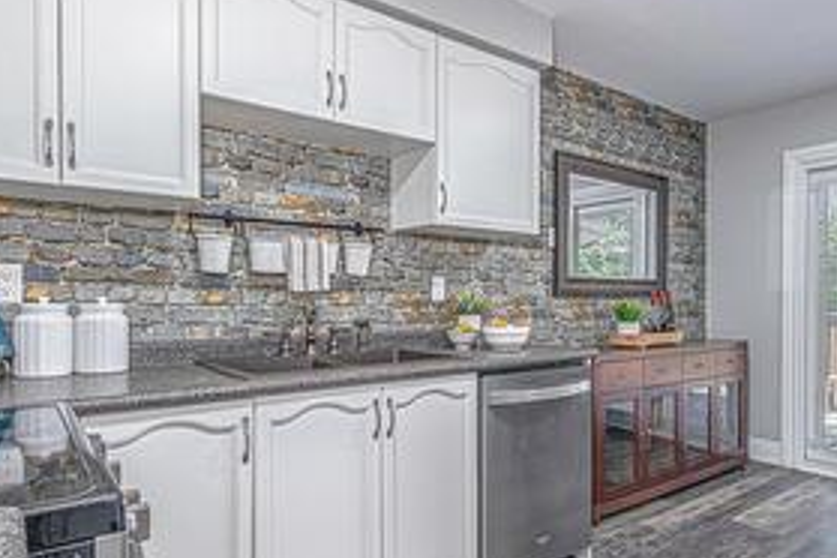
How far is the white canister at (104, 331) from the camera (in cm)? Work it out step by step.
Edge pixels: (100, 297), (100, 374)
Real size ≈ 23.2 cm
Size in the image = 374 − 297 = 77 px
Focal length ≈ 600 px
Distance = focal length × real size ÷ size in the image = 600 × 23.2 ÷ 77 = 180.8 cm
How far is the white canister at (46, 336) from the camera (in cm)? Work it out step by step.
Edge pixels: (42, 302), (42, 378)
Real size ≈ 21.6 cm
Size in the image = 378 − 302 = 76 px
Distance = focal length × real size ÷ size in the image = 600 × 21.6 ÷ 76 = 170.5 cm
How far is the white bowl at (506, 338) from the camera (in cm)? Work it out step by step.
Edge pixels: (482, 335), (531, 333)
Real size ≈ 22.0 cm
Size in the image = √((531 − 482)² + (335 − 333)²) = 49 px
Distance = focal length × real size ÷ size in the image = 600 × 22.0 ÷ 49 = 269.4 cm
